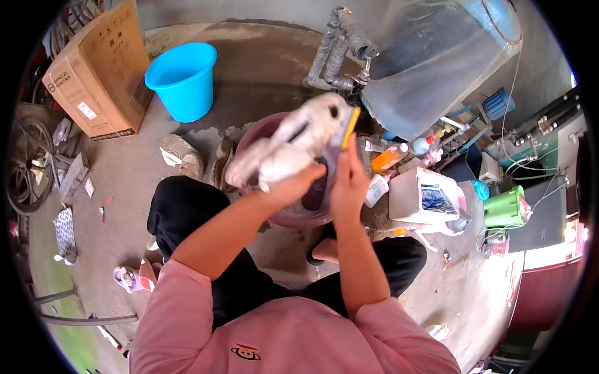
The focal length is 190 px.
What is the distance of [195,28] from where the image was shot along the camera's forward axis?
1.00 metres

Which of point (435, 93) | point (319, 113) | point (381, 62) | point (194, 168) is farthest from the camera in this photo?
point (194, 168)

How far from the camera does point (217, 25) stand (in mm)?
1040

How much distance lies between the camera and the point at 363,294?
10.63 inches

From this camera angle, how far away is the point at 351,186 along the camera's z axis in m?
0.27

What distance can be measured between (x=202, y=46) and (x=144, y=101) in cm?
47.6

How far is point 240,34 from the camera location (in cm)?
109.9

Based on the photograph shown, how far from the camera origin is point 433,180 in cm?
59.4

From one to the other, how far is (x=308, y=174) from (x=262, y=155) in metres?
0.06

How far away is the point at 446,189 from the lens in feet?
2.03

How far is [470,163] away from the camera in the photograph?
81.6 cm

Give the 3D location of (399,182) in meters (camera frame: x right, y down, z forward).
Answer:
(0.380, 0.005, 0.660)

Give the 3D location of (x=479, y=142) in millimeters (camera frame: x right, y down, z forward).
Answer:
(2465, -525, 1703)

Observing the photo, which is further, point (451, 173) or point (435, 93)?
point (451, 173)

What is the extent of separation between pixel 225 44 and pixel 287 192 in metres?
1.41

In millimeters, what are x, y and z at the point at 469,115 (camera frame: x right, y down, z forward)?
(2216, -851, 1642)

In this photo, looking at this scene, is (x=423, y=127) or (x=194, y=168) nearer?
(x=423, y=127)

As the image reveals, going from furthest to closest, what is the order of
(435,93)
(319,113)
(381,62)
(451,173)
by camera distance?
(451,173), (381,62), (435,93), (319,113)

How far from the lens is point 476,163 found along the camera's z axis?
2.678ft

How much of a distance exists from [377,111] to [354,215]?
545 mm

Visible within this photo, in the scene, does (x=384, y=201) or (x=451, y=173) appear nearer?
(x=384, y=201)

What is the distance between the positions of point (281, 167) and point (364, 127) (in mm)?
988

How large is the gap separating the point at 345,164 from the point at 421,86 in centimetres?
45.5
